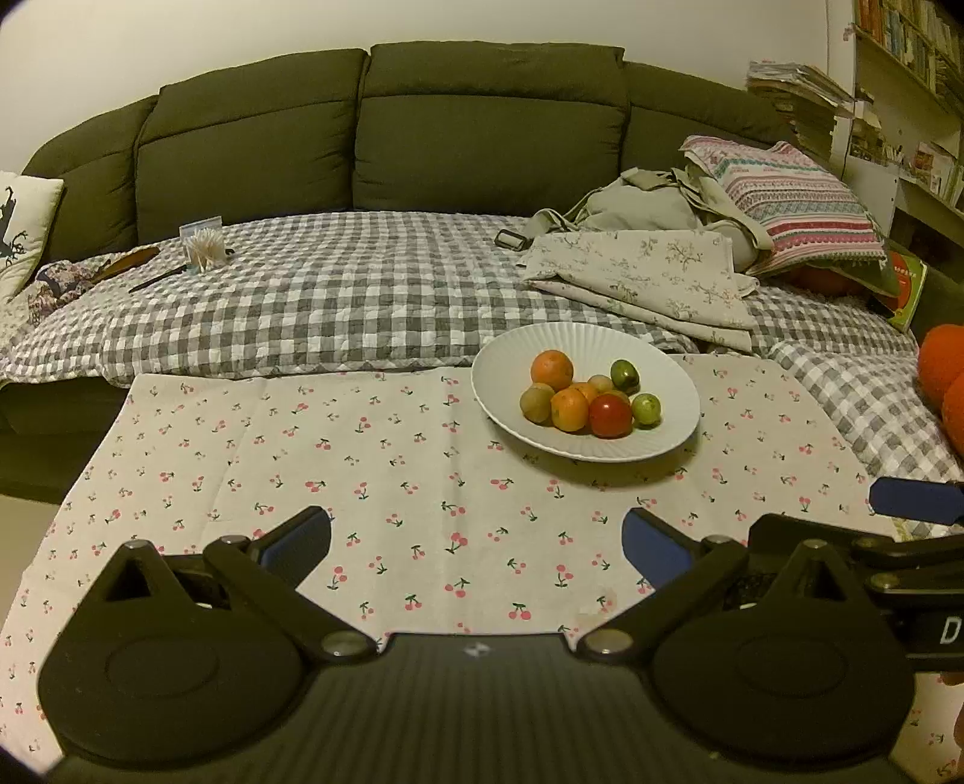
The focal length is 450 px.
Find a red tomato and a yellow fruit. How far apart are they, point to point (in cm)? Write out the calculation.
Red tomato: pixel (610, 417), depth ≈ 36.3 cm
Yellow fruit: pixel (570, 409), depth ≈ 37.0 cm
Gap in the image plane ≈ 3.4 cm
Depth gap = 37.0 − 36.3 = 0.7 cm
Straight-line distance = √(gap in the image plane² + depth gap²) = √(3.4² + 0.7²) = 3.5 cm
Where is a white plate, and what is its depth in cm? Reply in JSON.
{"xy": [500, 368], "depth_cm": 42.7}
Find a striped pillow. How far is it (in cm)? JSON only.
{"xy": [811, 216], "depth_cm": 52.8}
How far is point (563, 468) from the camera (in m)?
0.364
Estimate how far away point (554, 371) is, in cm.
40.6
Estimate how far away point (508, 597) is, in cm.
27.0
